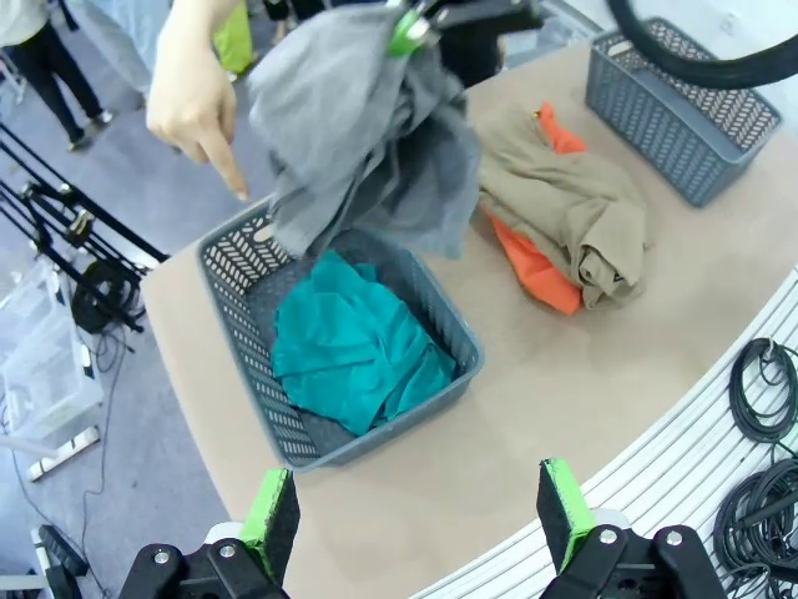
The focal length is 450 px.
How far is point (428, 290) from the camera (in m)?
0.49
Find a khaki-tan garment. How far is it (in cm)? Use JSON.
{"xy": [577, 206], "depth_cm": 50.7}
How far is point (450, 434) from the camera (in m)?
0.52
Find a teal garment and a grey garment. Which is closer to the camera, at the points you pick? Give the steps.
Teal garment: at (355, 361), depth ≈ 51.7 cm
Grey garment: at (101, 28), depth ≈ 154.7 cm
Depths: 51.7 < 154.7
Answer: teal garment
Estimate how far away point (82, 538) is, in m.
1.32
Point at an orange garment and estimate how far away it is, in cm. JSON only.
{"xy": [541, 280], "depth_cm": 55.1}
